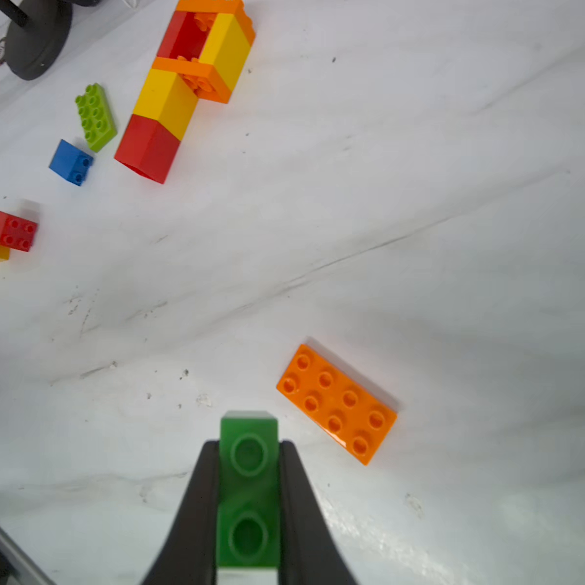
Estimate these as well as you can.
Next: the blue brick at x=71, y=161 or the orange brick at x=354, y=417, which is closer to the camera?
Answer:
the orange brick
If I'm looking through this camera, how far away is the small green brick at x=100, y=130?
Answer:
321 millimetres
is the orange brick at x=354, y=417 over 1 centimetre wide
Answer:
yep
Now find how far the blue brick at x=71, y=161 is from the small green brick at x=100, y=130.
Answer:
40 millimetres
